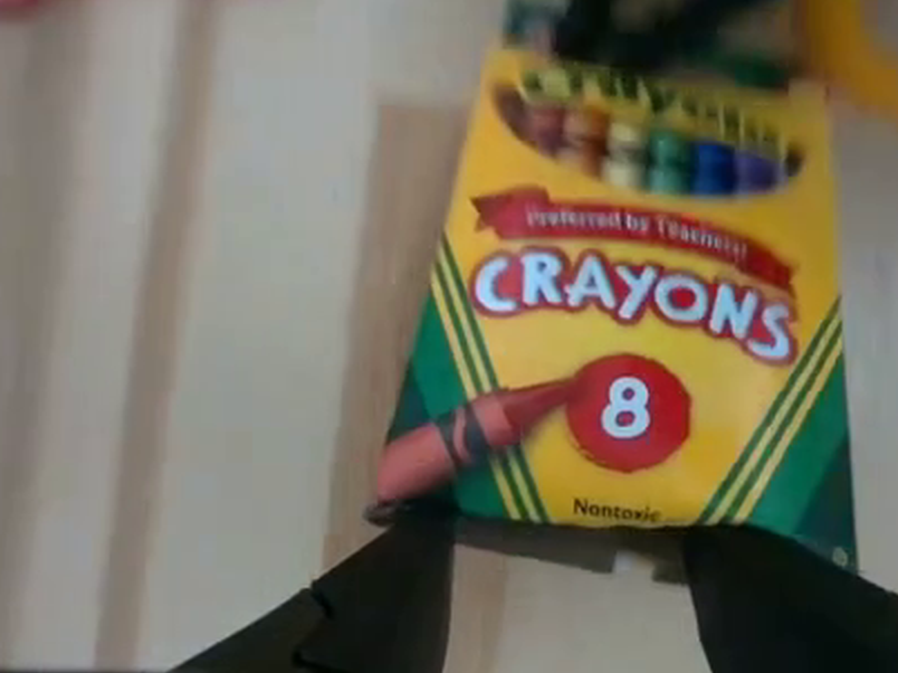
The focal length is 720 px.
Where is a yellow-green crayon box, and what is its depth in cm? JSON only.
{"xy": [639, 276], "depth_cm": 10.2}
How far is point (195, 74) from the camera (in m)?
0.152
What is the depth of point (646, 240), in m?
0.103
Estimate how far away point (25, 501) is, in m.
0.147
